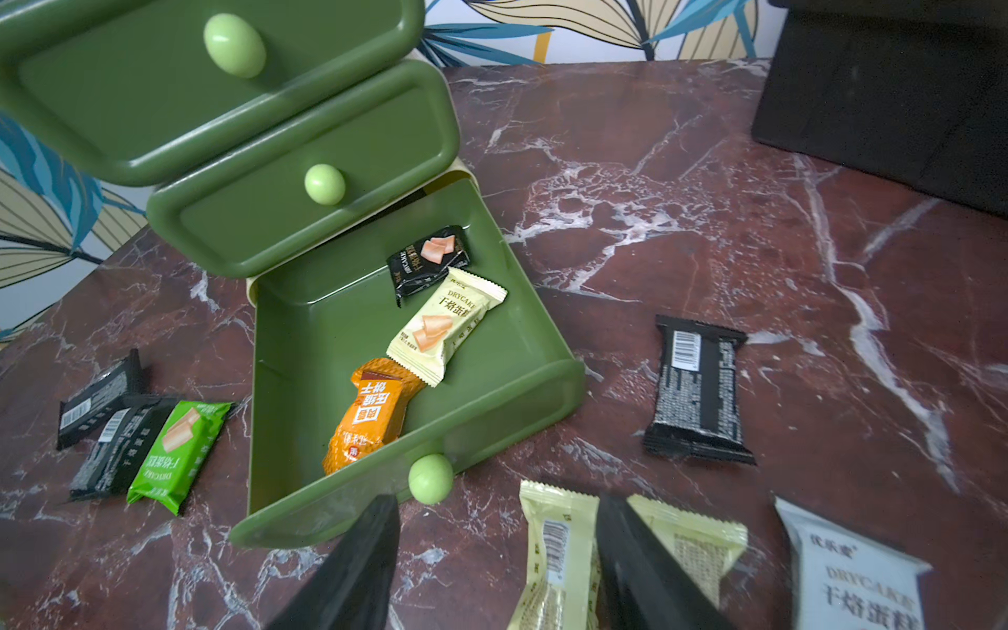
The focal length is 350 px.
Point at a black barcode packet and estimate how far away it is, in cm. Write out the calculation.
Pixel: (699, 392)
Endpoints: (699, 456), (712, 325)
Span in pixels = √((712 − 699)² + (456 − 325)²) = 132 px
Physical span ≈ 7.9 cm
Depth = focal length × physical span / span in pixels = 350 × 7.9 / 132 = 20.9 cm
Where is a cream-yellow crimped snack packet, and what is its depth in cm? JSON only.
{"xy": [555, 549], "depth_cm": 17.4}
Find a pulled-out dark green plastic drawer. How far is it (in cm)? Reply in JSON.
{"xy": [305, 337], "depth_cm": 30.8}
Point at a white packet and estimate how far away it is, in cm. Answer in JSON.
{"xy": [851, 578], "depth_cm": 15.3}
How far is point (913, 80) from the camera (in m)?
0.223
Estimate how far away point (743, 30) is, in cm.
39.6
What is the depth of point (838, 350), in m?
0.216
